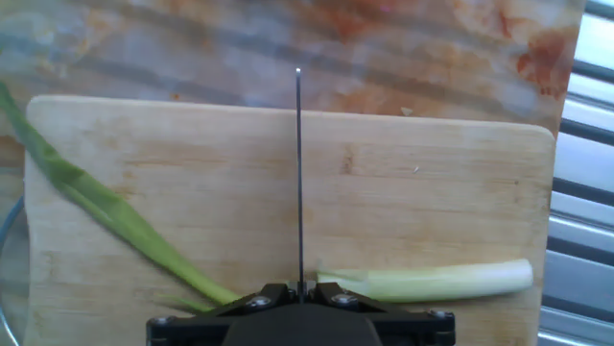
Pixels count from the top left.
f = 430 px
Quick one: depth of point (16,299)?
29.1 cm
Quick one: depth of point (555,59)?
28.6 cm
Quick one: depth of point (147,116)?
27.0 cm
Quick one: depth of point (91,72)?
28.4 cm
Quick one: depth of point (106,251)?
27.4 cm
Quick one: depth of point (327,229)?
27.5 cm
